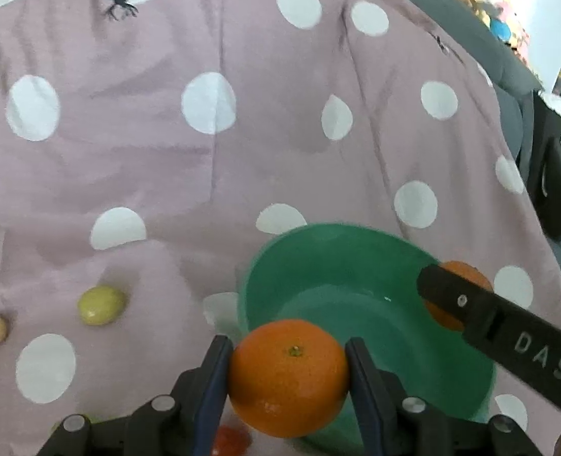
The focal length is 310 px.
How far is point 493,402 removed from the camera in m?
0.250

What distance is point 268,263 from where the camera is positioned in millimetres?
241

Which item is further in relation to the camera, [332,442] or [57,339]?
[57,339]

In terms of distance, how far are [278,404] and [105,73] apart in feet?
1.060

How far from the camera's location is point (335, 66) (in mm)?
412

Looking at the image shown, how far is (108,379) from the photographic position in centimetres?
20.5

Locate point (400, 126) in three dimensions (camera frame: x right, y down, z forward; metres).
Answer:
(0.178, -0.158, 0.432)

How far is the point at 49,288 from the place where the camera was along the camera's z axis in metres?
0.239

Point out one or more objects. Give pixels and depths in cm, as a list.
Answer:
- green bowl (322, 260): 29.2 cm
- red fruit (231, 445): 16.2 cm
- pink polka-dot cloth (190, 163): 34.7 cm
- yellow-green fruit (102, 305): 23.3 cm

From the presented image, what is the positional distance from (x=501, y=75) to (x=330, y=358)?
110.1cm

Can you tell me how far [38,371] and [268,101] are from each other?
380 mm

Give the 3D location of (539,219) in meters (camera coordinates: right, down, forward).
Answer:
(0.804, -0.057, 0.726)

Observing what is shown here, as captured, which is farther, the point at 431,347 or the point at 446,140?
the point at 446,140

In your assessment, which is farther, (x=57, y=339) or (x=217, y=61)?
(x=217, y=61)

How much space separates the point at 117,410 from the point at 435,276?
0.238m

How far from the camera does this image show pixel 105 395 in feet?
0.632

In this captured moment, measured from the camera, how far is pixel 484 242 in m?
0.384

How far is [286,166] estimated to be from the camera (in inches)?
16.59
